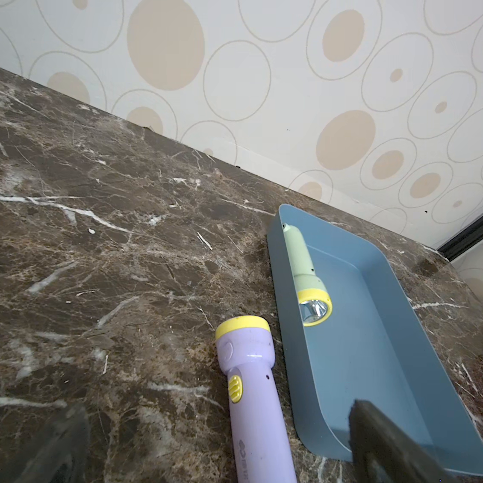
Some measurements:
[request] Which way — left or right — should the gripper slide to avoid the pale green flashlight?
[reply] left
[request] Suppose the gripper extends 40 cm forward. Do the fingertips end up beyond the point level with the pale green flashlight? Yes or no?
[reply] yes
